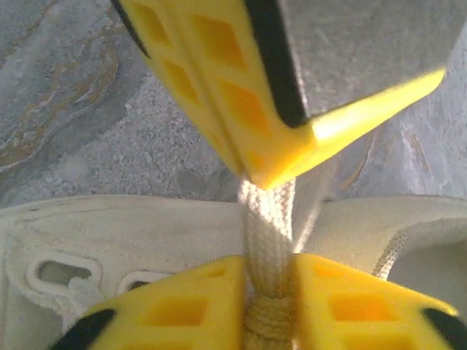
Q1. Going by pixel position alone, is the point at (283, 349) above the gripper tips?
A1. no

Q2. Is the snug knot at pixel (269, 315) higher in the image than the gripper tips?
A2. no

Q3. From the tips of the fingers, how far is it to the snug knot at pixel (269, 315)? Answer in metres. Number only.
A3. 0.012

